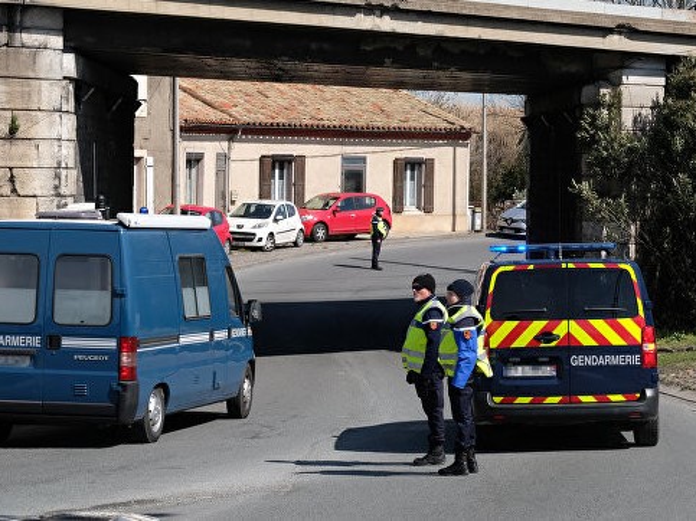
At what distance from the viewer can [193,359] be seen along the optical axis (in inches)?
626

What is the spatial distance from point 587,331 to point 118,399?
435 centimetres

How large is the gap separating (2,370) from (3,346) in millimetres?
237

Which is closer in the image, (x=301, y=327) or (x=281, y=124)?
(x=301, y=327)

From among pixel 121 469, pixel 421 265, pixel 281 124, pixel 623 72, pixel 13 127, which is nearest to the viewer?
pixel 121 469

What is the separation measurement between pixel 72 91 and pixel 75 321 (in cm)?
837

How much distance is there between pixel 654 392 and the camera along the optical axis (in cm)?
1409

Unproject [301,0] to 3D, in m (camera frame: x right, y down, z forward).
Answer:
(-0.69, -3.90, 23.21)

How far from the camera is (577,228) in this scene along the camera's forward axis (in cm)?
2775

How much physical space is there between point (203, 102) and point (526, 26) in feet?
104

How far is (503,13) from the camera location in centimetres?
2469

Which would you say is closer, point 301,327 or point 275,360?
point 275,360

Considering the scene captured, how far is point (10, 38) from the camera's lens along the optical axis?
70.2 feet

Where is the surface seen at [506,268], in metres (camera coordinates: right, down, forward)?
(1.46, 0.07, 14.27)

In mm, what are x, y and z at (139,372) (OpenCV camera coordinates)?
(-1959, 1047, 14503)

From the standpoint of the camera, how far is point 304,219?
52991 mm

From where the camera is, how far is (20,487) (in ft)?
39.3

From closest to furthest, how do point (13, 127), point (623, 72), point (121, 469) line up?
point (121, 469)
point (13, 127)
point (623, 72)

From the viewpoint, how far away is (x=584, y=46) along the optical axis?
25.7 metres

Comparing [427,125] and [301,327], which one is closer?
[301,327]

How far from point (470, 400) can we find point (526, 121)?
19.1 metres

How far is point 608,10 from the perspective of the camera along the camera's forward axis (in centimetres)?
2575

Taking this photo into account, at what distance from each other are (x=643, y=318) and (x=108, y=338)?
494cm
